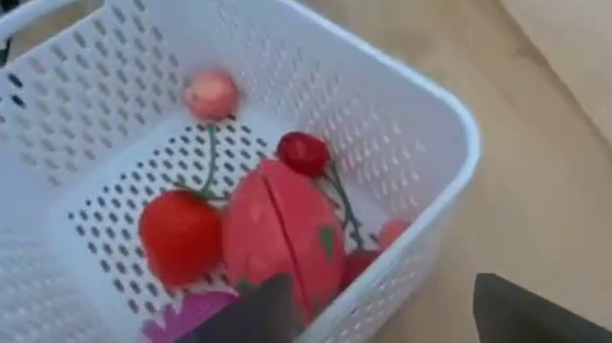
> Suppose you stand behind the camera facing the same way. Which shoulder, right or left, is the basket near x=51, y=140 closer to?
left
> Which vertical edge of the picture, left or right, is furthest from the basket near x=51, y=140?
right
